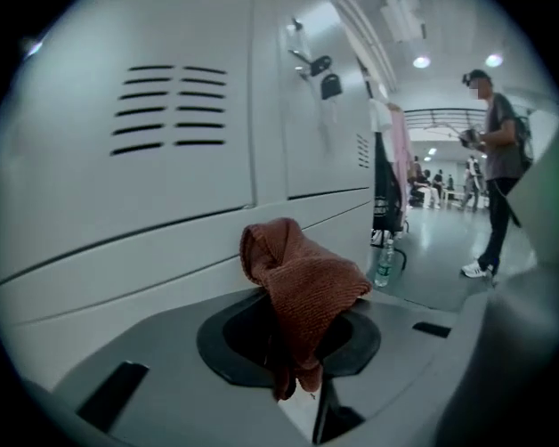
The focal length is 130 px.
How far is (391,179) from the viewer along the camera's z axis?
742 millimetres

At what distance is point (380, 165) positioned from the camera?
2.527 ft

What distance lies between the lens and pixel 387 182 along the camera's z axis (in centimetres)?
72.7

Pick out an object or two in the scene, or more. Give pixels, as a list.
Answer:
- person (495, 174)
- bunched cloth (301, 280)
- door (120, 210)

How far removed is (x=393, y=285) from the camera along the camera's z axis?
2.245 feet

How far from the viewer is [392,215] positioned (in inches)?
30.78

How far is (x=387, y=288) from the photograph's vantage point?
681mm

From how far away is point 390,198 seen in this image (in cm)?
74.0

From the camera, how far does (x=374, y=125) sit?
722mm

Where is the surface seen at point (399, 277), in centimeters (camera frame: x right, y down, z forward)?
(86.7, 39.3, 74.0)
